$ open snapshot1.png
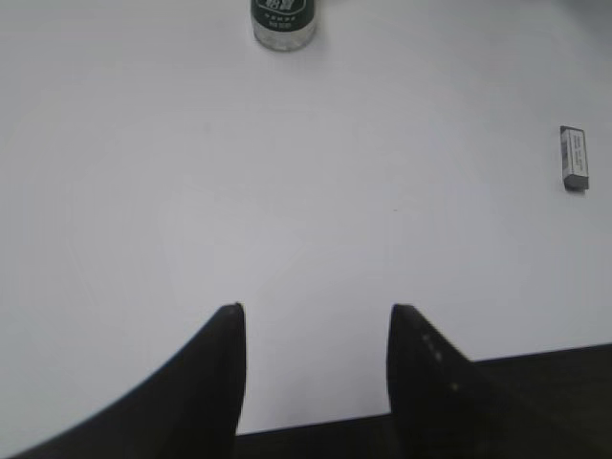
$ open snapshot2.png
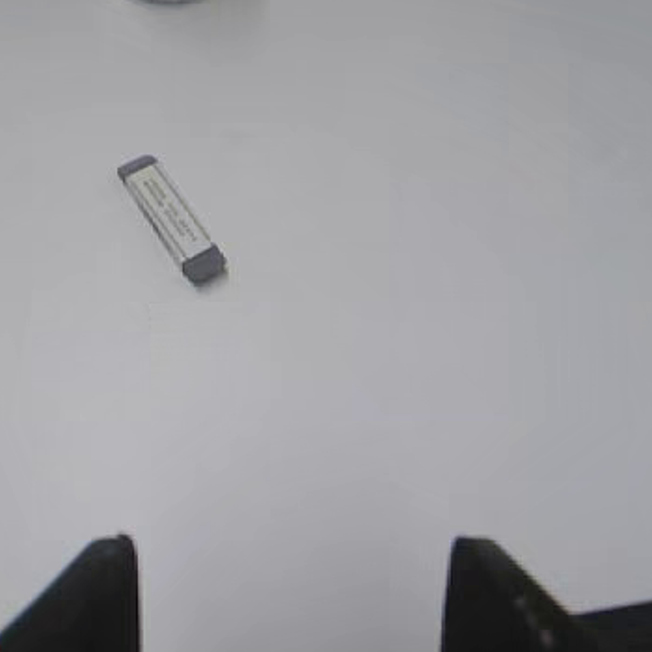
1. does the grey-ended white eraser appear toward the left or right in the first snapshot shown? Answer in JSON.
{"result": "right"}
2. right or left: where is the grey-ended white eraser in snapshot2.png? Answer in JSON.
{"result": "left"}
